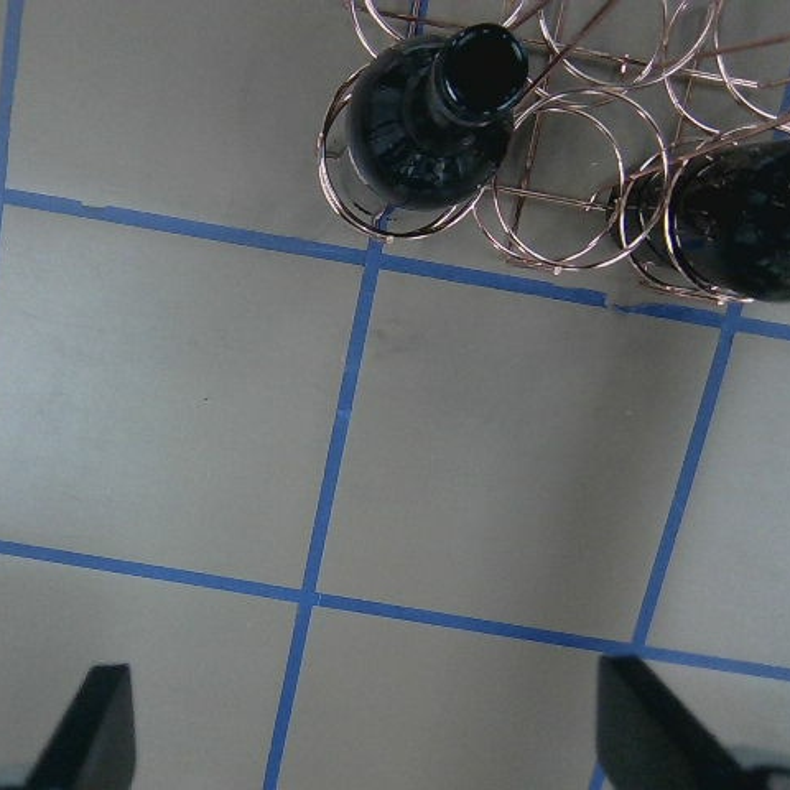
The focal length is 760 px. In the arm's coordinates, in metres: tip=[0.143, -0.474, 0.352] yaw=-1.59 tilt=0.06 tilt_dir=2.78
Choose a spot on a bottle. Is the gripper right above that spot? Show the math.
Bottle: pixel (748, 206)
Spot straight below the gripper: (332, 406)
Gap right in the picture ≈ 0.170 m
Gap up in the picture ≈ 0.110 m
Picture right, in the arm's axes = (cos(yaw), sin(yaw)) = (cos(-1.59), sin(-1.59)) = (-0.019, -1.000)
Picture up, in the arm's axes = (-sin(yaw), cos(yaw)) = (1.000, -0.019)
Move = gap right · picture right + gap up · picture up = 0.170 · (-0.019, -1.000) + 0.110 · (1.000, -0.019) = (0.107, -0.172) m
New position = tip + move = (0.143, -0.474) + (0.107, -0.172) = (0.250, -0.646) m
Length of the move = √(0.107² + (-0.172)²) = 0.203 m
Lined up (within 0.02 m)? 0.203 ≥ 0.02, so no
